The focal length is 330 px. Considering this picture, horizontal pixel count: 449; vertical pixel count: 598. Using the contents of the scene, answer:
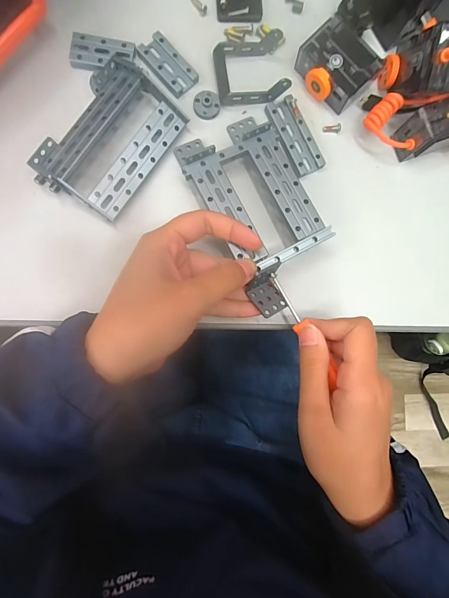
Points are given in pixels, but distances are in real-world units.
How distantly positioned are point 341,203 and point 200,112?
13.7cm

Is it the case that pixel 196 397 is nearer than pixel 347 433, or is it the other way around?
pixel 347 433

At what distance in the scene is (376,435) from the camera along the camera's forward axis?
206 mm

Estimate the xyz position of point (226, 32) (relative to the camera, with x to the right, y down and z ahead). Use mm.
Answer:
(1, -220, 269)

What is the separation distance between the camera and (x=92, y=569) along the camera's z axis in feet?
0.676

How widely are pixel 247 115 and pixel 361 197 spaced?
11.7 cm

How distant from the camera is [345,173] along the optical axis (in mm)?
272

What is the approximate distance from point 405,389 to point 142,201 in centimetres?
91.1

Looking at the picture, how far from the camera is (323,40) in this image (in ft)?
0.830

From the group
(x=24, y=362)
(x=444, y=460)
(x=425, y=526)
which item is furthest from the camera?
(x=444, y=460)

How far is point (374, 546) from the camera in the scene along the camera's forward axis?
0.214m

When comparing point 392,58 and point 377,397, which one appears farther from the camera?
point 392,58

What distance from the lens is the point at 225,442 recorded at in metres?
0.378

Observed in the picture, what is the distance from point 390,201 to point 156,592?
0.330 meters

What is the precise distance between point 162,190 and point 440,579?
34.4 centimetres

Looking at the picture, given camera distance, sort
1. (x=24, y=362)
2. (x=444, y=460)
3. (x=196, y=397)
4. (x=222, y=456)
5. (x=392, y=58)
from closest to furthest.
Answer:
(x=24, y=362) → (x=392, y=58) → (x=222, y=456) → (x=196, y=397) → (x=444, y=460)

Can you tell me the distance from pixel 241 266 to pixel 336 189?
0.117 m

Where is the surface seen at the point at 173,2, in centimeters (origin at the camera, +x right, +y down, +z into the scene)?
(-4.2, -24.7, 27.2)

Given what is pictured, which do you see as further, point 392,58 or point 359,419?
point 392,58

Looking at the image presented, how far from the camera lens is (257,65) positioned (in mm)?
272

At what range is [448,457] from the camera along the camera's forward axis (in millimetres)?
886

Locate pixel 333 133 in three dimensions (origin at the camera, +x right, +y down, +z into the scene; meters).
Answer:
(0.091, -0.139, 0.274)

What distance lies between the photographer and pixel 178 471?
0.327 metres
